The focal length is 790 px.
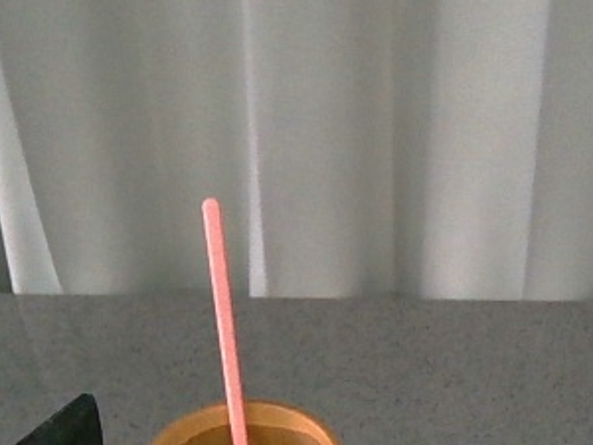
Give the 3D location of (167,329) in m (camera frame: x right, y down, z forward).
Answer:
(-0.100, 0.083, 0.616)

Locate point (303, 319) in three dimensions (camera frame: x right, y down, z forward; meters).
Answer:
(0.006, 0.076, 0.618)

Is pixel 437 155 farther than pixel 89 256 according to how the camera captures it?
No

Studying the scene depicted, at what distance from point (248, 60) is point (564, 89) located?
0.719 ft

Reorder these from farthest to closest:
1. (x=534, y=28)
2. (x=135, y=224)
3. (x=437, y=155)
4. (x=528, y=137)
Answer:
(x=135, y=224)
(x=437, y=155)
(x=528, y=137)
(x=534, y=28)

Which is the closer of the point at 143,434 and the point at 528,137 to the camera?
the point at 143,434

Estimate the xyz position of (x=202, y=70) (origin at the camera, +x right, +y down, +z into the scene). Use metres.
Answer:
(-0.069, -0.114, 0.597)

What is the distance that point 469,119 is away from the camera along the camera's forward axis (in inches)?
22.29

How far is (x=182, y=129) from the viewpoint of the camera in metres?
0.623

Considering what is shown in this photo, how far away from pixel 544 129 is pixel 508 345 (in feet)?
0.528

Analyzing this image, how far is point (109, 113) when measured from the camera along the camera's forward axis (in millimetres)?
598

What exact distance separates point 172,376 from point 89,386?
5.8 cm

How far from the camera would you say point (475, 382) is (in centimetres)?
54.2

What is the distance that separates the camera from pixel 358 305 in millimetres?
631

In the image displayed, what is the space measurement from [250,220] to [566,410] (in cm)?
27.8

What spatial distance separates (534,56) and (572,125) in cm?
6.2

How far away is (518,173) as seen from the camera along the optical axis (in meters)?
0.572

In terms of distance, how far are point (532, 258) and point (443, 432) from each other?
0.178 metres

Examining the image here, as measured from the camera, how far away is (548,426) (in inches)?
19.69

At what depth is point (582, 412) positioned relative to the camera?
51.0 centimetres

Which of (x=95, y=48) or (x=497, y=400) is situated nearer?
(x=497, y=400)

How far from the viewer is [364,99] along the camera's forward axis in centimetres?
57.1

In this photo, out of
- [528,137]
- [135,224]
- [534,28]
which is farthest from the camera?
[135,224]
